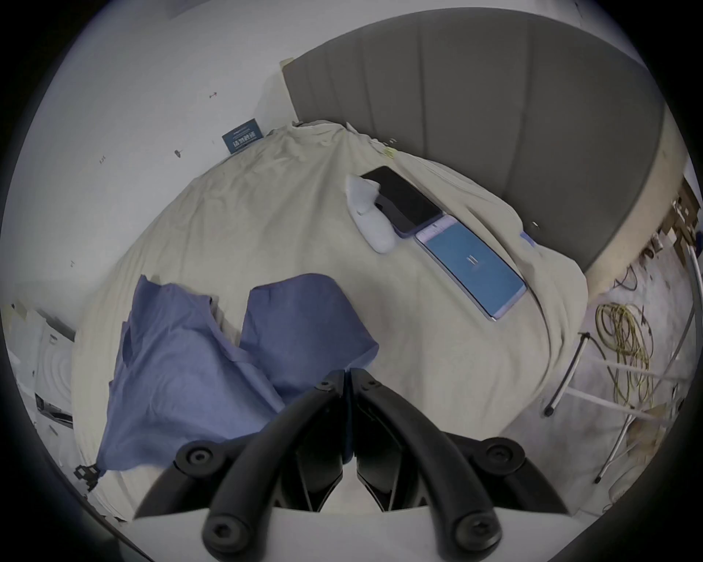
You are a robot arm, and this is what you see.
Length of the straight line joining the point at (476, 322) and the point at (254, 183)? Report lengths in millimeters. ~547 mm
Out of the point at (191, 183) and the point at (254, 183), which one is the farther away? the point at (191, 183)
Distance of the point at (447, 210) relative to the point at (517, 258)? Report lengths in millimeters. ~121 mm
